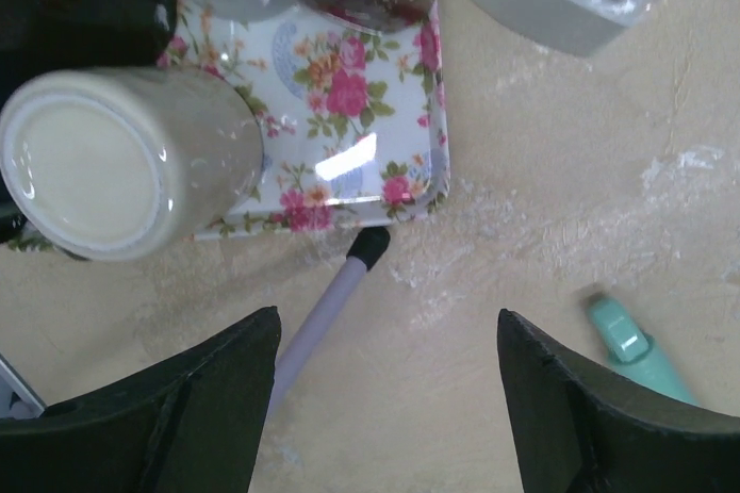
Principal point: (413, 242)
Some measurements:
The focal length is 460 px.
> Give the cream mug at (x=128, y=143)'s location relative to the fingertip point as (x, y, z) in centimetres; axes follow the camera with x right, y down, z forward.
[-10.9, -6.5, 3.7]
